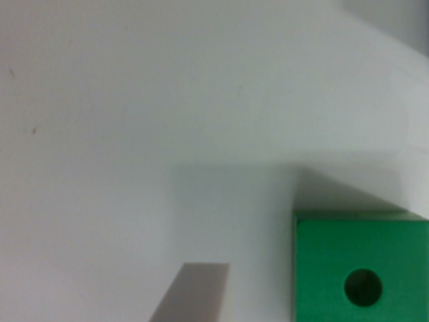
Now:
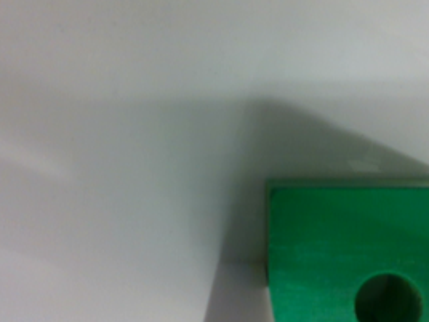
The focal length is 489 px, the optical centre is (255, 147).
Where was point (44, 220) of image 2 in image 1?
[157, 238]
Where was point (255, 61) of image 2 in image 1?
[283, 140]
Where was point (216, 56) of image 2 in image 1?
[260, 138]
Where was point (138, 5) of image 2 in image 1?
[212, 108]
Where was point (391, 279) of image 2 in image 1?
[367, 272]
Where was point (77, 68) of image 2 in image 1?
[176, 146]
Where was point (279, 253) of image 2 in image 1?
[301, 258]
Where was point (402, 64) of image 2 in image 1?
[373, 141]
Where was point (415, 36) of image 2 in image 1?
[380, 124]
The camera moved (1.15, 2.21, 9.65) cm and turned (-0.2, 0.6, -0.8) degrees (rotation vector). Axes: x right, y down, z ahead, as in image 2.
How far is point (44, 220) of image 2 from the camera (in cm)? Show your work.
Match in image 1: (157, 238)
Lens distortion: small
With the camera's turn undone = (157, 238) rotated by (0.2, -0.6, 0.8) degrees = (150, 235)
Parallax in x = 150 - 44 = 106 px
Pixels from centre = 150 - 255 = -105 px
Depth = (focal length · move right - pixels from centre · move ahead) / parallax = (489 · 1.15 - (-105) · 9.65) / 106 = (562.35 - (-1013.25)) / 106 = 1575.6 / 106 = 14.9 cm
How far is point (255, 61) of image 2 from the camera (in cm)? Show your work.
Match in image 1: (283, 140)
Lens distortion: small
With the camera's turn undone = (283, 140) rotated by (0.2, -0.6, 0.8) degrees = (278, 139)
Parallax in y = 139 - 61 = 78 px
Pixels from centre = 139 - 147 = -8 px
Depth = (focal length · move down - pixels from centre · move ahead) / parallax = (489 · 2.21 - (-8) · 9.65) / 78 = (1080.69 - (-77.2)) / 78 = 1157.89 / 78 = 14.8 cm
